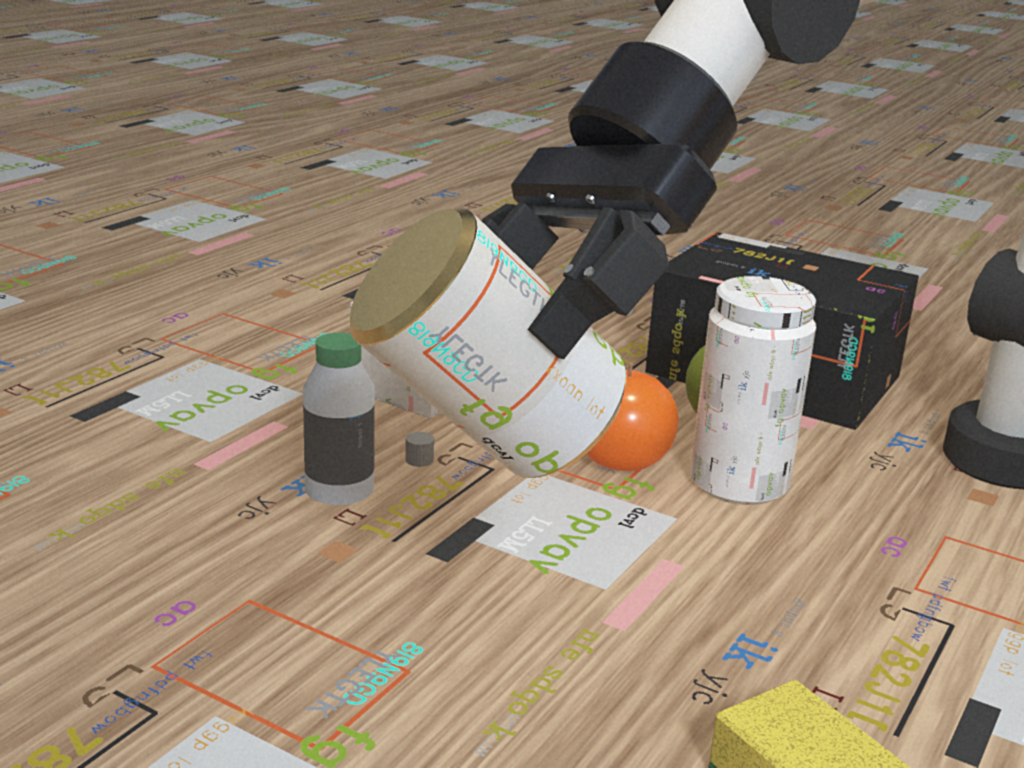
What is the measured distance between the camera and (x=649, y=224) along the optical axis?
1.725ft

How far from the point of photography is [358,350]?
82.8 centimetres

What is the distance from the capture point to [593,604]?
2.508 ft

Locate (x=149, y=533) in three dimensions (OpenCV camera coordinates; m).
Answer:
(-0.233, 0.096, 0.812)

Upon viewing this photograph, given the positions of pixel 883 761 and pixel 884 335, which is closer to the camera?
pixel 883 761

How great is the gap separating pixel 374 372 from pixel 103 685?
38.4 centimetres

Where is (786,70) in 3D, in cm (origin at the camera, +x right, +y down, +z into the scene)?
(52.8, -60.3, 242.9)

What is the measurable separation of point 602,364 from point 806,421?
497mm

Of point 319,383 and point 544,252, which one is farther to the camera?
point 319,383

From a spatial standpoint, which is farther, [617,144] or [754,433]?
[754,433]

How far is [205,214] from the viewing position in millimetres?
1425

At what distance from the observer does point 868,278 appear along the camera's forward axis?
41.29 inches

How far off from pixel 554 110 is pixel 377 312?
153.5cm

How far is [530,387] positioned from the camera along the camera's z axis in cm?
53.6

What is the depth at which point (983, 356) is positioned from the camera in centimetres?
115.7

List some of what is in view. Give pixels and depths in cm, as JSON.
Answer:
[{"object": "bottle", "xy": [338, 423], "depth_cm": 83.1}, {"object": "can", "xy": [483, 346], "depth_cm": 52.1}]

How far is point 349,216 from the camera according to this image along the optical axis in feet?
4.741

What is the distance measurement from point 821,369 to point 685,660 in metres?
0.358
